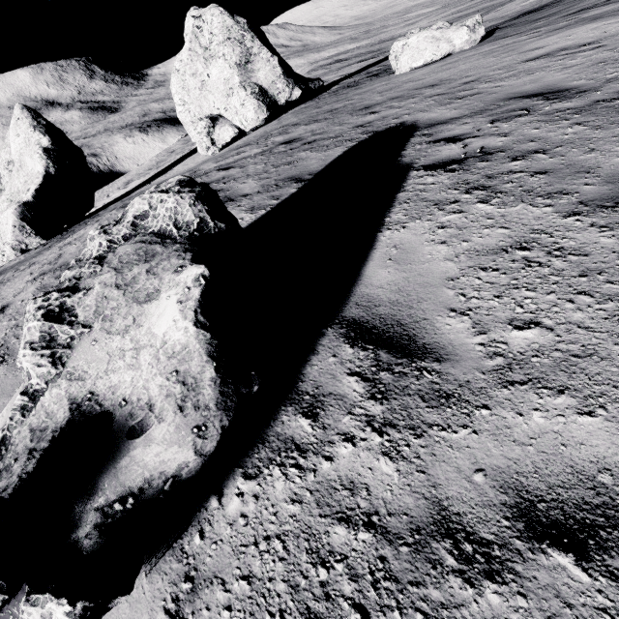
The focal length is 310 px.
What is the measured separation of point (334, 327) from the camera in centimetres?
253

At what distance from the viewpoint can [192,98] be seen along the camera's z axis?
1578cm

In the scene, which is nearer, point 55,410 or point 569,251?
point 55,410

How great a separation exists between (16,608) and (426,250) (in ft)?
11.0

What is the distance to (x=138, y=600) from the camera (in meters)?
1.56

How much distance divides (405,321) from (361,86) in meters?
15.6

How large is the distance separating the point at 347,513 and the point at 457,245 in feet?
7.65

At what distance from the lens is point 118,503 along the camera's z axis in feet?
4.93

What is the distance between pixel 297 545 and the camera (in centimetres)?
153

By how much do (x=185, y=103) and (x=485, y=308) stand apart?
62.6ft

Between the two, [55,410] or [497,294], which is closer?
[55,410]

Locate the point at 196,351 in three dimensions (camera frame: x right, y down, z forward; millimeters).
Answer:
(-656, 245, 1801)

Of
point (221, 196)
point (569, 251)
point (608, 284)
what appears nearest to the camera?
point (608, 284)

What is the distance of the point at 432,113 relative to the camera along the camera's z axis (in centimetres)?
629

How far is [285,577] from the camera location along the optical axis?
1446mm

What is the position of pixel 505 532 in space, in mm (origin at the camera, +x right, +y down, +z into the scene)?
(840, 957, 1328)

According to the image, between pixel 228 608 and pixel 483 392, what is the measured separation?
1.68 metres

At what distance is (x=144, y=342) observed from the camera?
6.04 ft

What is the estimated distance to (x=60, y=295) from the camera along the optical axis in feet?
6.57

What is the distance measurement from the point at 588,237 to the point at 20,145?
22788mm

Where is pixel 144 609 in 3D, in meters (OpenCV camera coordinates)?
(-0.81, 1.48, 1.52)

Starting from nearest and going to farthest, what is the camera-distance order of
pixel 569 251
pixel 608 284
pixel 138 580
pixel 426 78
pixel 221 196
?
pixel 138 580 → pixel 608 284 → pixel 569 251 → pixel 221 196 → pixel 426 78
